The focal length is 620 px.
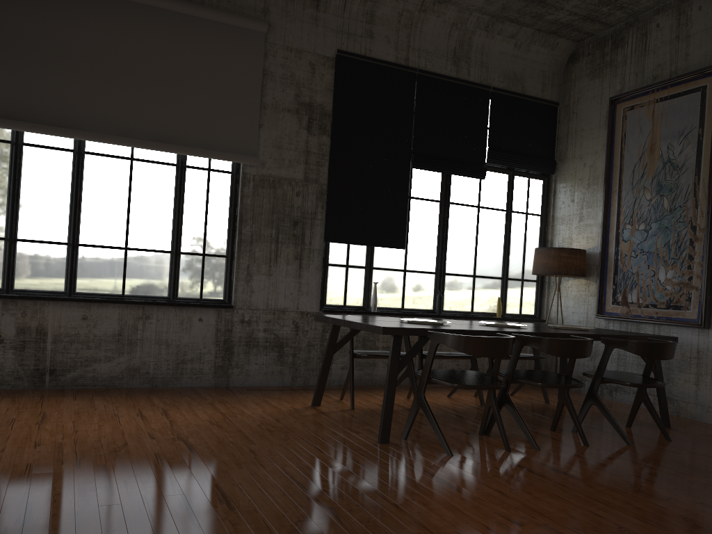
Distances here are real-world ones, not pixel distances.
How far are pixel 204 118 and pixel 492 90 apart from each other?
4316 millimetres

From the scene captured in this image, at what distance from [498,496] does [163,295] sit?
474 cm

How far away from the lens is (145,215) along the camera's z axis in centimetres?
719

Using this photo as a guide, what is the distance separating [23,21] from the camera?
6.49 m

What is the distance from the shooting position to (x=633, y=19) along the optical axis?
8.51 meters

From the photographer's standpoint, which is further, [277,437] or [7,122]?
[7,122]

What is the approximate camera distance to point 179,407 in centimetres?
622

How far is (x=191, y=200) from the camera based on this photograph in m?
7.41

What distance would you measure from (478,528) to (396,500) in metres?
0.58

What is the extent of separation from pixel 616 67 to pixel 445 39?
245 cm

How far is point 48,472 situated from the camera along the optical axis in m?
3.99

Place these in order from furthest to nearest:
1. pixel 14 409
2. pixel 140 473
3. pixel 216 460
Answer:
pixel 14 409 > pixel 216 460 > pixel 140 473

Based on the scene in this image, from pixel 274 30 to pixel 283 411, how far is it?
4.69m

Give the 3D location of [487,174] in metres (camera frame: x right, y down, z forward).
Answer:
(1.98, -1.68, 9.24)

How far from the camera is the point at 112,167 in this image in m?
7.03

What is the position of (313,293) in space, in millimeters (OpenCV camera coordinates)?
(-546, 80, 8004)

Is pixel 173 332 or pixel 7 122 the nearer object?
pixel 7 122

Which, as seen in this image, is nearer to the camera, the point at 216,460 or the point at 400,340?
the point at 216,460

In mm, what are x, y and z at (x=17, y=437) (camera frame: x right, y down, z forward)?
(-2618, 1160, 4760)

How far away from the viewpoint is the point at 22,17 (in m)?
6.48

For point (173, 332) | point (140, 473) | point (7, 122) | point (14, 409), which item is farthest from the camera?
point (173, 332)

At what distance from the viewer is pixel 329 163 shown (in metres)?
8.14

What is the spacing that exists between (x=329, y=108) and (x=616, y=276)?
449cm
